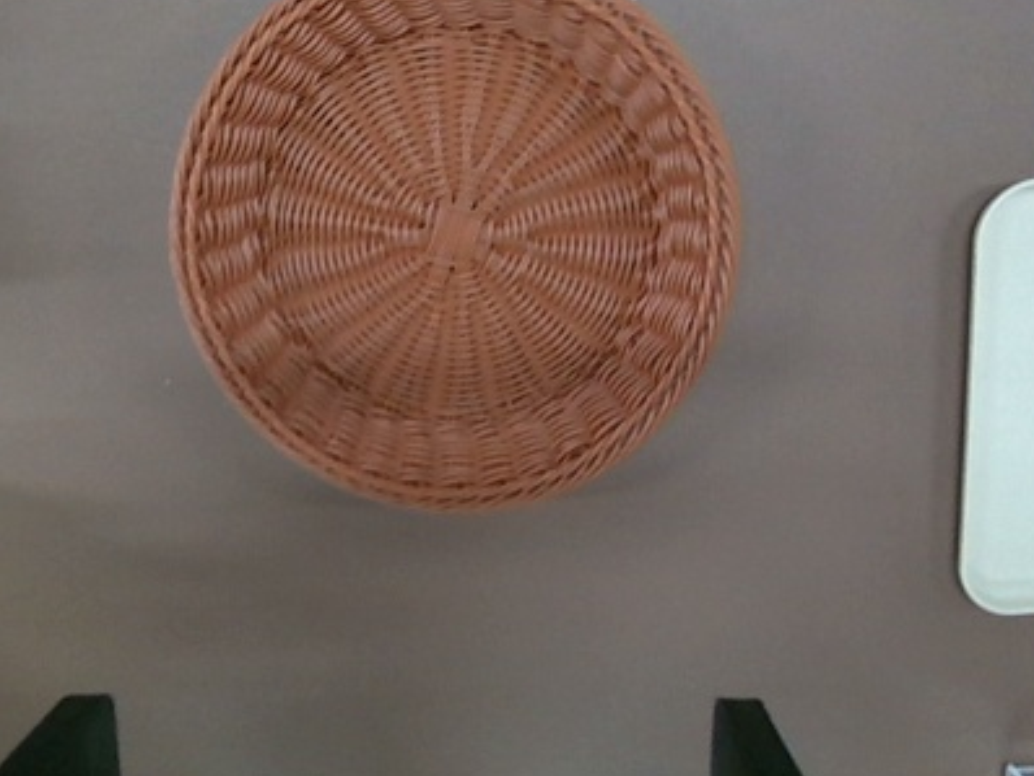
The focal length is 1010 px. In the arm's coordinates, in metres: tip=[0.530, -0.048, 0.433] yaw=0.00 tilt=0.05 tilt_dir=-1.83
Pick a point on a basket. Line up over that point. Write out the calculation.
Basket: at (458, 195)
Going straight down, the gripper lands at: (482, 320)
Offset right in the picture: about -0.012 m
Offset up in the picture: about 0.071 m
Picture right, in the arm's axes = (cos(yaw), sin(yaw)) = (cos(0.00), sin(0.00)) = (1.000, 0.000)
Picture up, in the arm's axes = (-sin(yaw), cos(yaw)) = (0.000, 1.000)
Move = offset right * picture right + offset up * picture up = -0.012 * (1.000, 0.000) + 0.071 * (0.000, 1.000) = (-0.012, 0.071) m
New position = tip + move = (0.530, -0.048) + (-0.012, 0.071) = (0.518, 0.023) m
Length of the move = sqrt((-0.012)^2 + 0.071^2) = 0.072 m
Lined up before moving (within 0.02 m)? 0.072 >= 0.02, so no
